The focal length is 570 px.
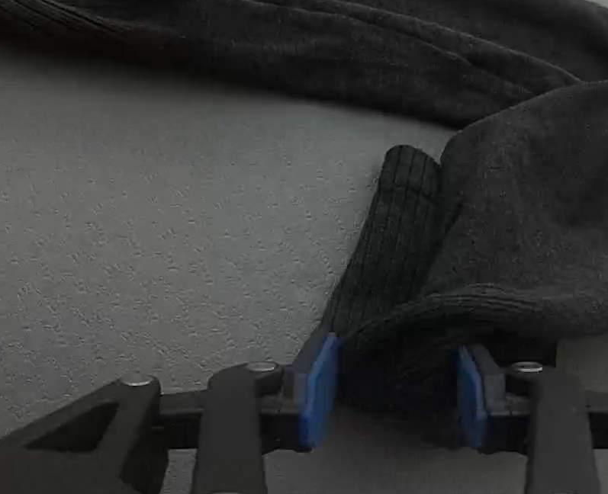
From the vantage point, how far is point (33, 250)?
0.619 feet

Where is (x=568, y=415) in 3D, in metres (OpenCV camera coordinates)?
(0.041, 0.027, 0.080)

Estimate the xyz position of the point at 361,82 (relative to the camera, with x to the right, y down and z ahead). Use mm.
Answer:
(24, -72, 244)

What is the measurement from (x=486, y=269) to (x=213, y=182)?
0.350ft

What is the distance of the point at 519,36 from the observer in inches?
11.24

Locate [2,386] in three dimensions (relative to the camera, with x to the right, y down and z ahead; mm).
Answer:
(-103, 47, 170)

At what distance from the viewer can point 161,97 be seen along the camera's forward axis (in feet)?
0.73

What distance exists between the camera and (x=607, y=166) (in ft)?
0.72

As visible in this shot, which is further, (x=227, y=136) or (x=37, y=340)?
(x=227, y=136)

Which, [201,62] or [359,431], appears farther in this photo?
[201,62]

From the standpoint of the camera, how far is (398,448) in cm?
20.0

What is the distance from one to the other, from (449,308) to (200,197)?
4.26 inches

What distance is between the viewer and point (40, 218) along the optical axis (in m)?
0.19

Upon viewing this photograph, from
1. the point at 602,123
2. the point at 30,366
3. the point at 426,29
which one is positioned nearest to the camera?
the point at 30,366

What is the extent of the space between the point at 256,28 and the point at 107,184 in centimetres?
8.8

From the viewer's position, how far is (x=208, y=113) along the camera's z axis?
22.7 centimetres

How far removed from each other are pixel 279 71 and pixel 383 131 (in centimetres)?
5.3

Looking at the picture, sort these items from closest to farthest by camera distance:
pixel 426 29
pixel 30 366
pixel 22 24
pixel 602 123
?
pixel 30 366, pixel 22 24, pixel 602 123, pixel 426 29

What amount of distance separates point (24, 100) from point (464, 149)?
0.18 meters

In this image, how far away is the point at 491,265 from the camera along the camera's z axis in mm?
186

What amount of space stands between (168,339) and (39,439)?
111mm

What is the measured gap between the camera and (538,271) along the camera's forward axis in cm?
18.9

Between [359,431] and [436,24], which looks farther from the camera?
[436,24]
